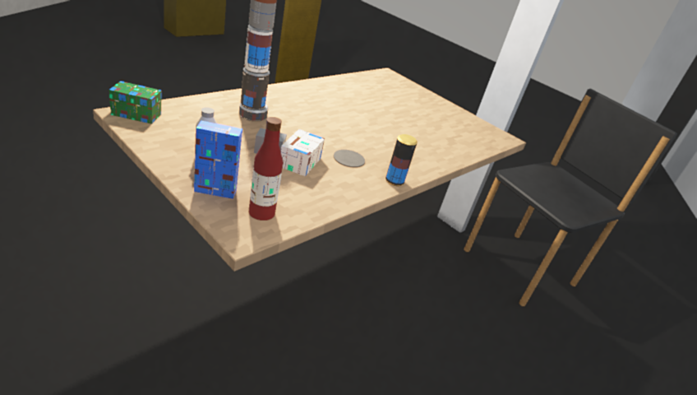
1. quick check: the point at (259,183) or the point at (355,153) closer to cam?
point at (259,183)
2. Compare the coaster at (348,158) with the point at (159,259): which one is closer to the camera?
coaster at (348,158)
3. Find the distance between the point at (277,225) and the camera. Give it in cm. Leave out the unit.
108
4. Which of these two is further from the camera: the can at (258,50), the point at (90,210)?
point at (90,210)
